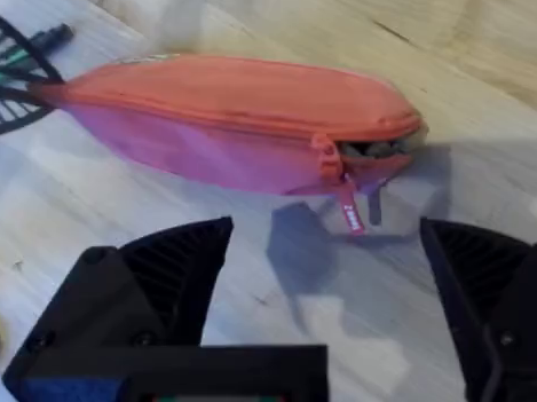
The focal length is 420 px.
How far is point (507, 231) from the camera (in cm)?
26.9
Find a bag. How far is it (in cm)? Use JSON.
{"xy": [250, 125], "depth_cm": 20.8}
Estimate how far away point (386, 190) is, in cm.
28.5
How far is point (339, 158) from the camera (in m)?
0.205
